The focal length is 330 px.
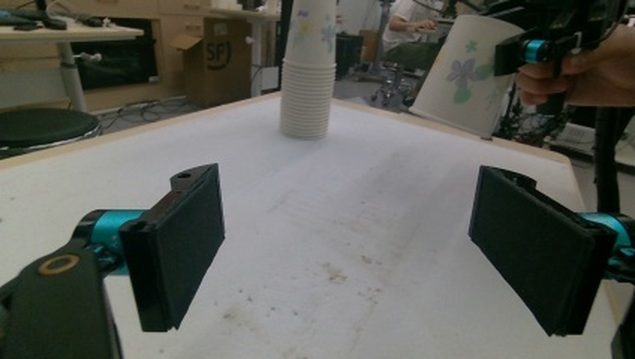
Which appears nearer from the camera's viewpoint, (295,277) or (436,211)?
(295,277)

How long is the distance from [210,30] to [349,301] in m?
2.498

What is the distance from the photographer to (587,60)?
9.81 inches

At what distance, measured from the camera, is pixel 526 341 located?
19.6 cm

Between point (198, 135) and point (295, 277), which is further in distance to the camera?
point (198, 135)

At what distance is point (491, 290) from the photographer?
0.232 m

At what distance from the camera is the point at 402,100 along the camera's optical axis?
10.180 ft

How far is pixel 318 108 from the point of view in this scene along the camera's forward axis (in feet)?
1.447

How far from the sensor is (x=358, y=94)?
325.8cm

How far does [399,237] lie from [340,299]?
0.092 m

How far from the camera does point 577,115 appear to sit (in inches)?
88.12

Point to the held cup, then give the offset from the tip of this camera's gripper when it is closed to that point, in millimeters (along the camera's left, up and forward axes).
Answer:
(460, 75), offset (-105, 91, 146)

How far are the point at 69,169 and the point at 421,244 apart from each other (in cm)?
34.7

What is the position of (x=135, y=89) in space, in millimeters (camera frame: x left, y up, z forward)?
(1381, 687, 2451)

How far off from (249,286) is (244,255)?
31 millimetres

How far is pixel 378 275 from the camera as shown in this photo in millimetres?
235

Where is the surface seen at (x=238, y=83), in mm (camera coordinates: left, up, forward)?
(635, 778, 2617)

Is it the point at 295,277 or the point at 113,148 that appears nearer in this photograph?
the point at 295,277
